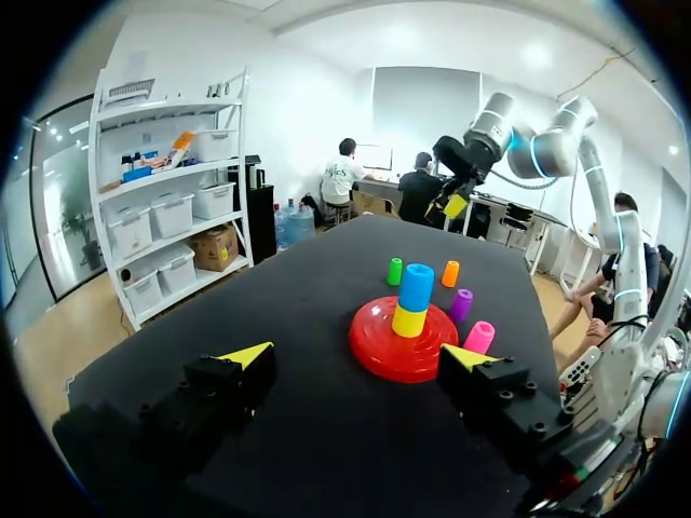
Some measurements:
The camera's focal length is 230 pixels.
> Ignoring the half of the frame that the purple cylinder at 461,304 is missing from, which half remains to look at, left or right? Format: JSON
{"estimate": "right"}
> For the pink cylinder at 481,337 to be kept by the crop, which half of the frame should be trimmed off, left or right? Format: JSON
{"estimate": "left"}
